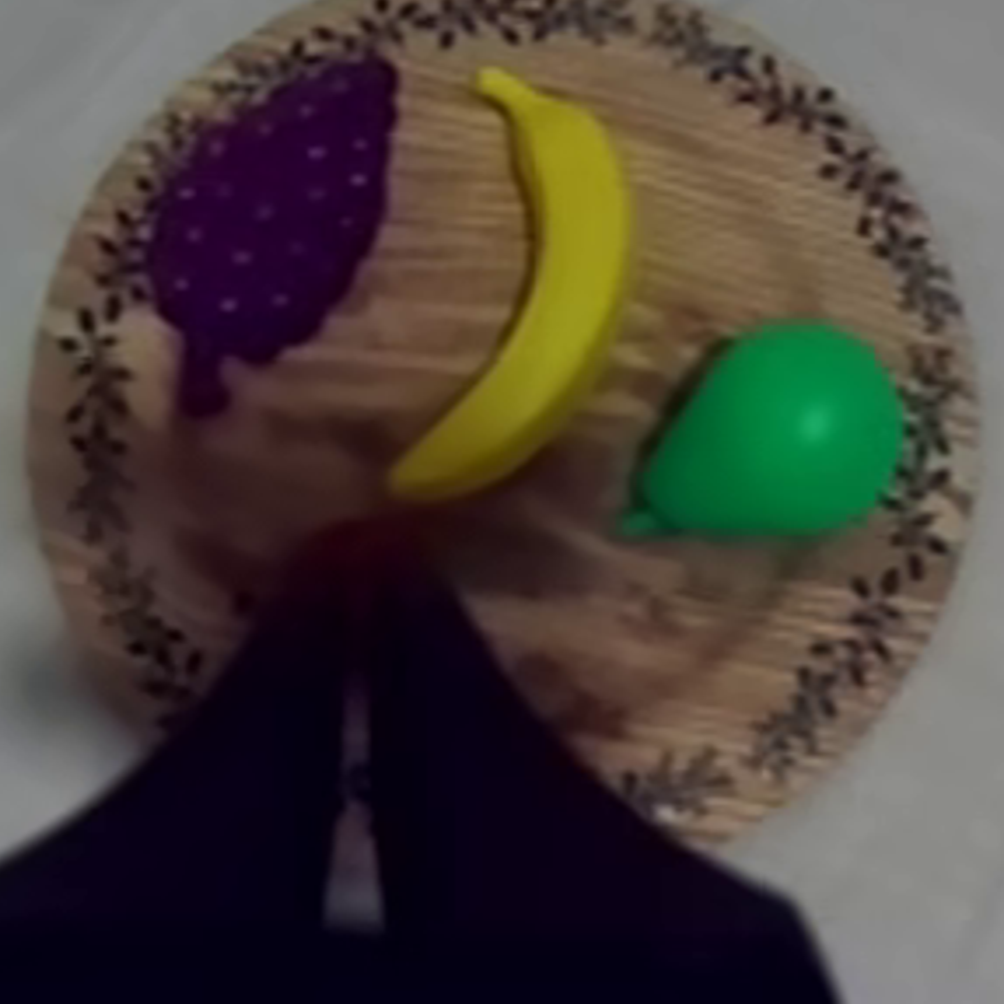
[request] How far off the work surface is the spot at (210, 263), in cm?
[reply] 4.7
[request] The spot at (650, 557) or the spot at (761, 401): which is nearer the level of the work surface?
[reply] spot at (650, 557)
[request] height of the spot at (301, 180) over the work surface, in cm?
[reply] 4.7
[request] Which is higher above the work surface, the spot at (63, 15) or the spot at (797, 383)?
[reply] spot at (797, 383)
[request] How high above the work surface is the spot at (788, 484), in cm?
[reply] 4.8
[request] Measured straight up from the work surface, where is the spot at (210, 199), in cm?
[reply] 5.0
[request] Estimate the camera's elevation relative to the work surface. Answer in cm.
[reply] 42.6
